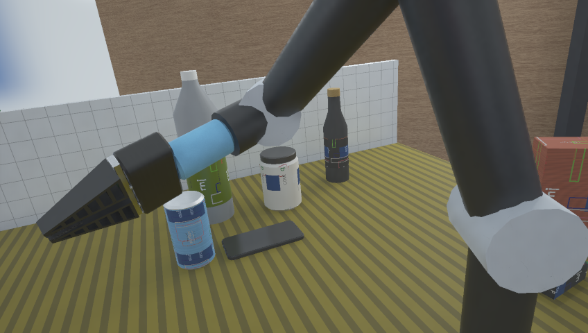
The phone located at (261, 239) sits 65.7 cm from the camera.
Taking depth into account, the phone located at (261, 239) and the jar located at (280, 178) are 14.1 cm apart.
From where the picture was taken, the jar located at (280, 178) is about 73.9 cm away.
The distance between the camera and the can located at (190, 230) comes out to 57.2 cm.
